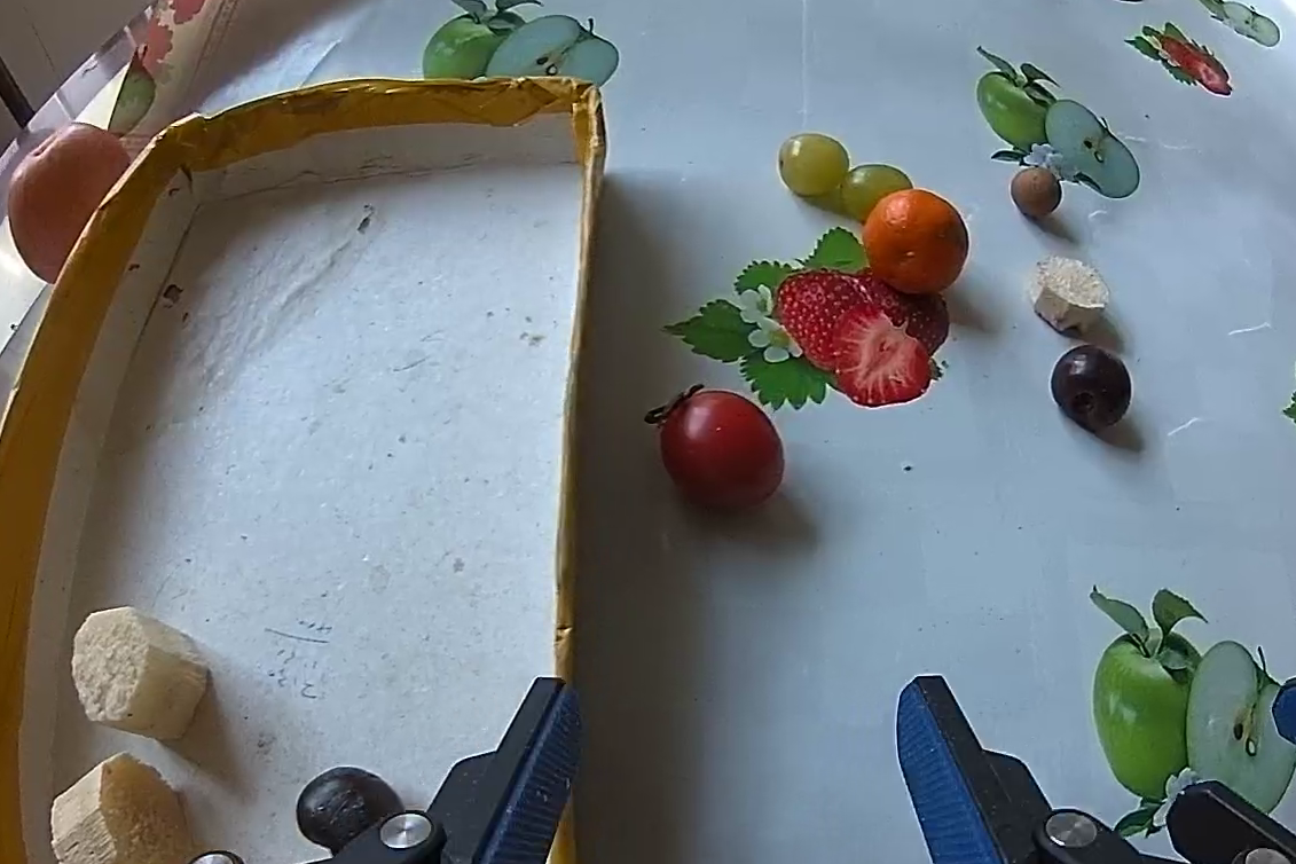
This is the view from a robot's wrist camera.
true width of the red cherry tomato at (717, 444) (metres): 0.03
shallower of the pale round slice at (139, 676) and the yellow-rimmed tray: pale round slice
